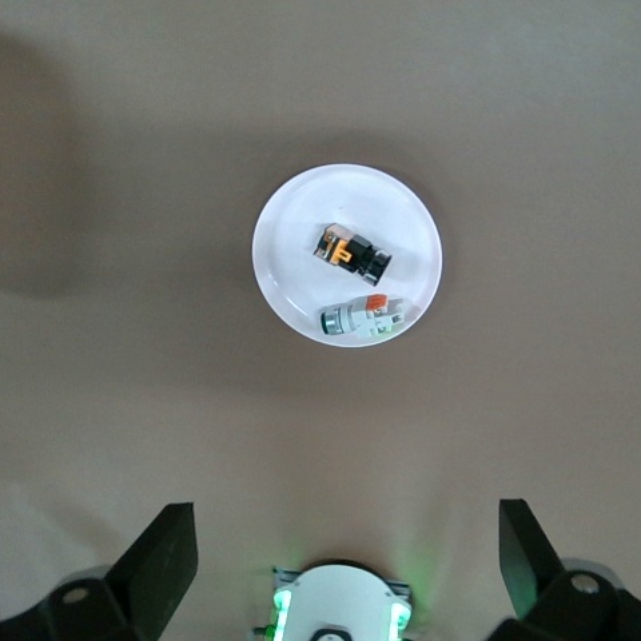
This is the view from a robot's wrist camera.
**Give the up/down error between the gripper's forward axis and the plate at [355, 196], measured in the wrist camera view. Round it. Write numbers in words.**
Fourteen centimetres up

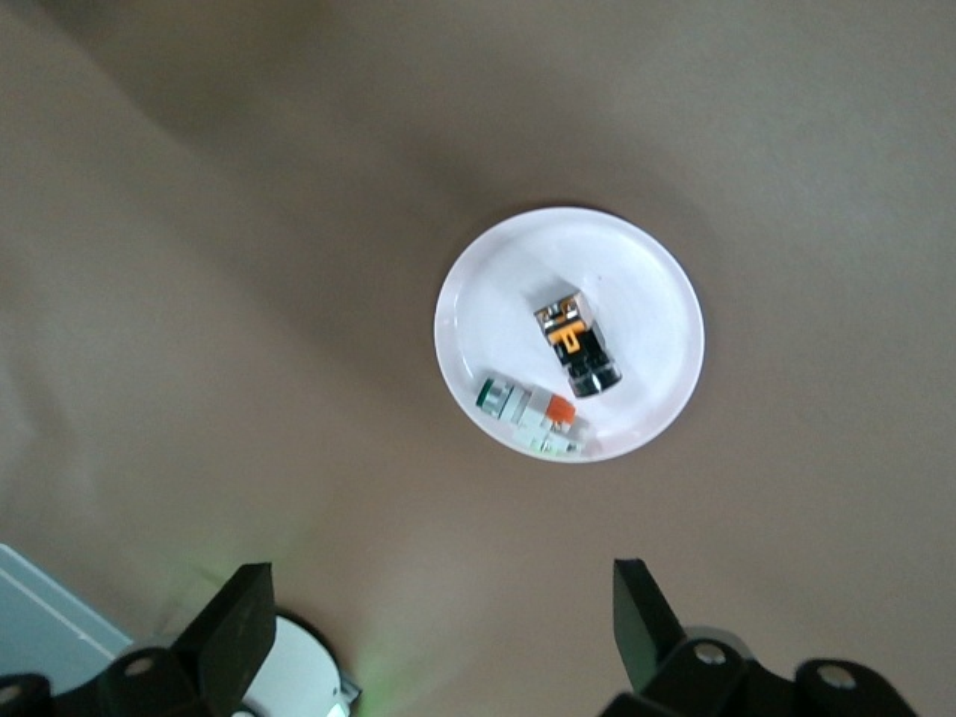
**Give the up/down error between the gripper's forward axis and the plate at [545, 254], measured in the wrist camera view. Round it. Write numbers in words.**
Ten centimetres up

